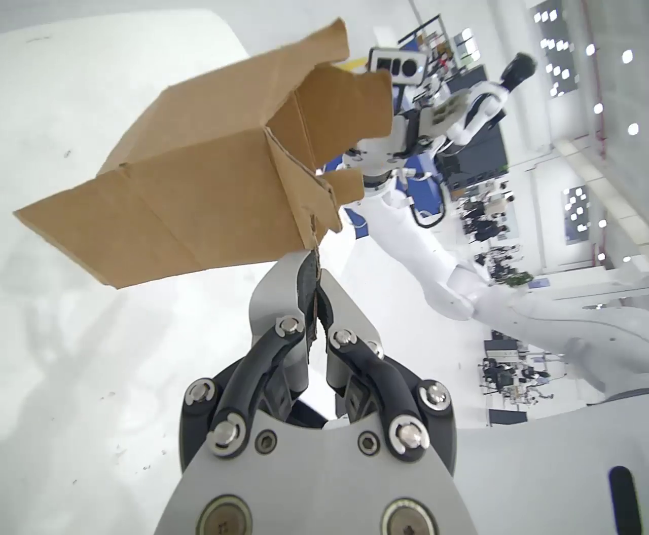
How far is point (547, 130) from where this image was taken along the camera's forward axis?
15.639 ft

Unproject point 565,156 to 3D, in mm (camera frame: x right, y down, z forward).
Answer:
(5343, -2519, 4763)

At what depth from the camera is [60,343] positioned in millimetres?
219

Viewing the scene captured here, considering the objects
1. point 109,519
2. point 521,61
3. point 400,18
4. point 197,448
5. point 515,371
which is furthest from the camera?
point 515,371

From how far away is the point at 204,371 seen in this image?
0.323 m

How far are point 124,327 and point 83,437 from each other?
11.3 centimetres

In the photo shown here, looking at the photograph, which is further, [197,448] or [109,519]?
[109,519]

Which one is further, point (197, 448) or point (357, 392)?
point (357, 392)

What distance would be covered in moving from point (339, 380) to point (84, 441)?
0.298 metres

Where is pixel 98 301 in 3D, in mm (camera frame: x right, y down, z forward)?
(-233, 29, 249)

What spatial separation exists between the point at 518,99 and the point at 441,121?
23.145 feet

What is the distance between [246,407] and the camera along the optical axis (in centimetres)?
6.5

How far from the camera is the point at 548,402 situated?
4.694 m

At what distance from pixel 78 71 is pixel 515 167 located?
7231 mm

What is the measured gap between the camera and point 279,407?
8.3 cm

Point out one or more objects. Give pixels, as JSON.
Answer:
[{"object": "carton", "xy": [203, 193]}]

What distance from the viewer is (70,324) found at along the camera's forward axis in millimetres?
228

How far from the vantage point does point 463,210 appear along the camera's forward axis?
5903 millimetres
